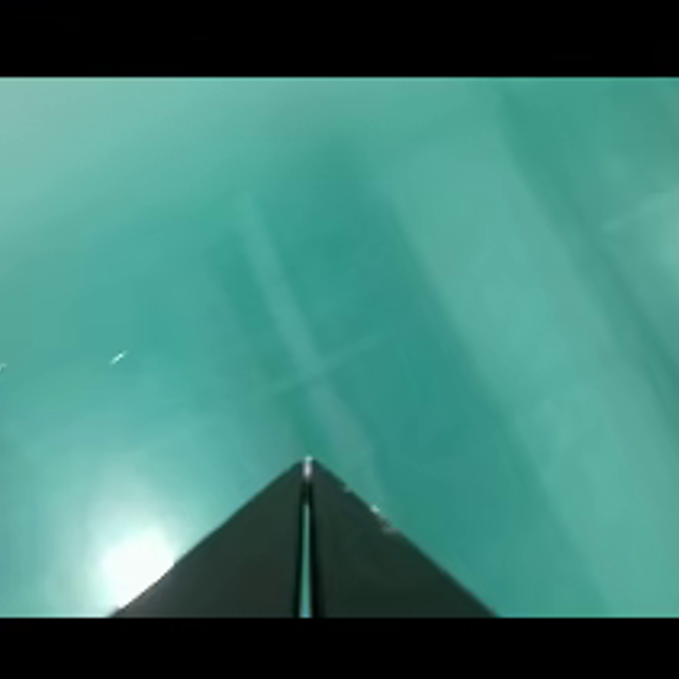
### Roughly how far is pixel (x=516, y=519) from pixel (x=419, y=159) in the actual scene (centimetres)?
23.7 cm

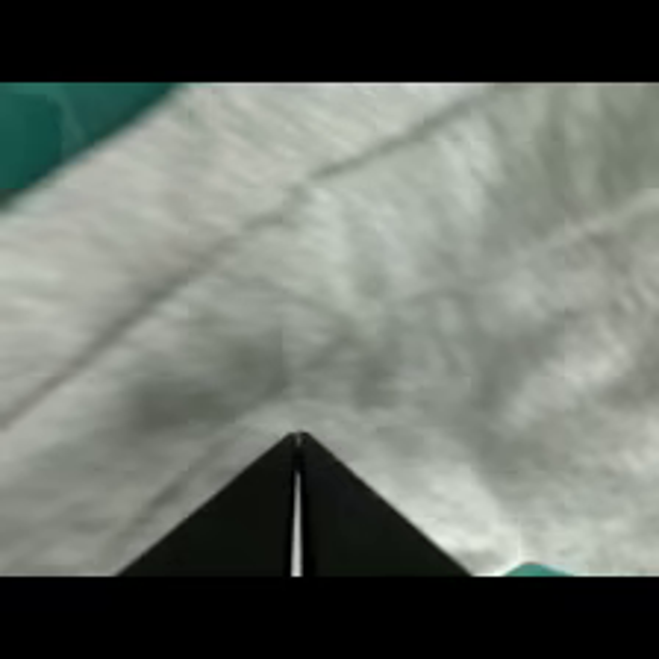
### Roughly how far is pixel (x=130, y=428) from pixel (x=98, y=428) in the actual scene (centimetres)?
0.7 cm

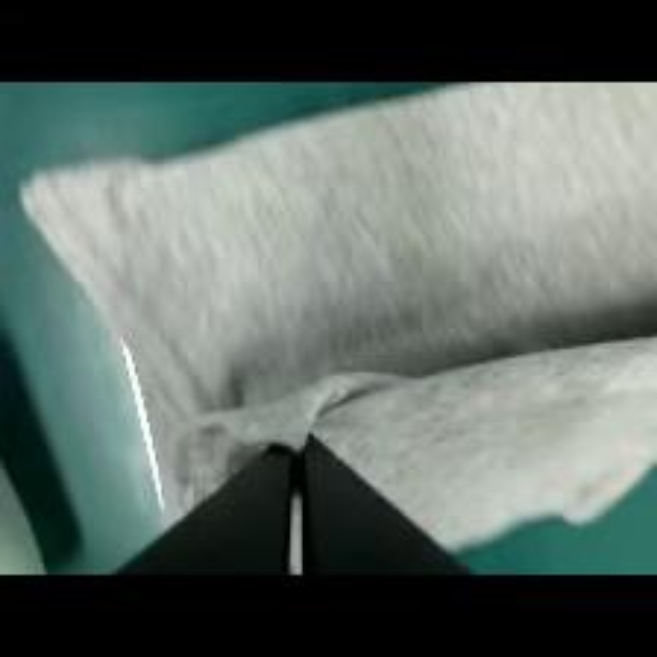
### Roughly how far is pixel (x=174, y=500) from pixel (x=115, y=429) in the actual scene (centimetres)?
3.5 cm

